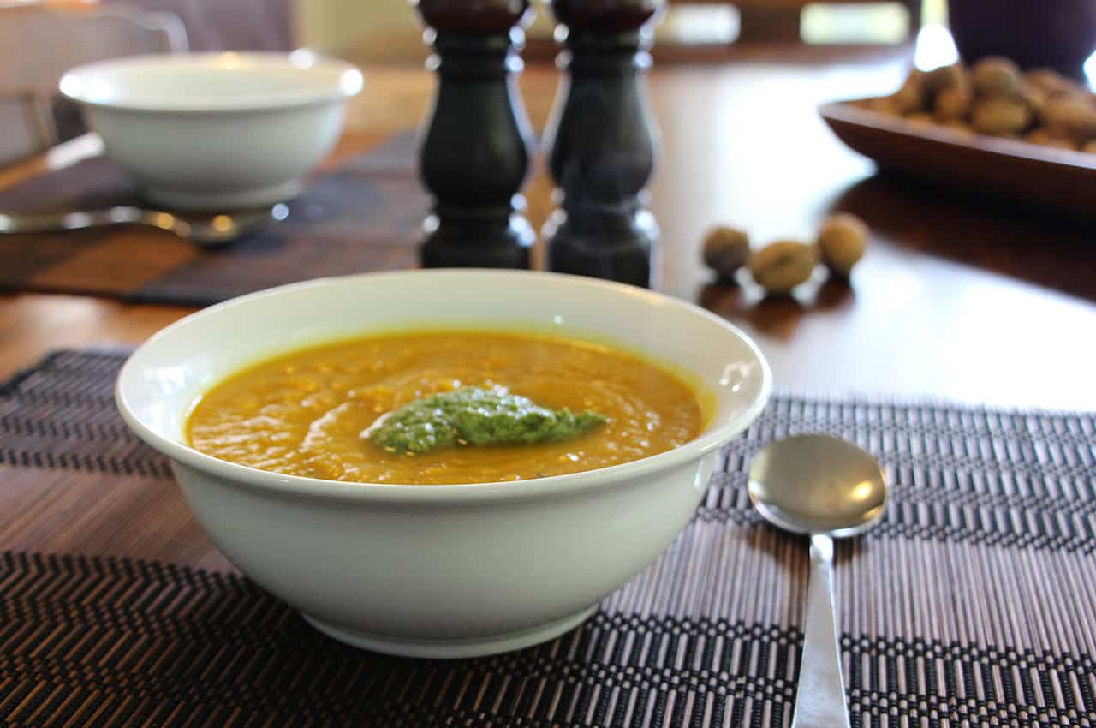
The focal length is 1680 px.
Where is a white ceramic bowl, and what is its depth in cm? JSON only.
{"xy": [441, 528], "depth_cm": 41.8}
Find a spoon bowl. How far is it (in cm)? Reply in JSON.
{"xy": [818, 486], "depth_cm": 52.9}
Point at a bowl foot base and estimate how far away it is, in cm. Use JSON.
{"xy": [455, 644], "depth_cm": 45.4}
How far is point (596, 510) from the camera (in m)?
0.427
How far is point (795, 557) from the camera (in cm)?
51.1
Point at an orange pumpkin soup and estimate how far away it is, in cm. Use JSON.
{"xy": [425, 366], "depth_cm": 54.2}
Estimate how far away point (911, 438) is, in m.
0.585
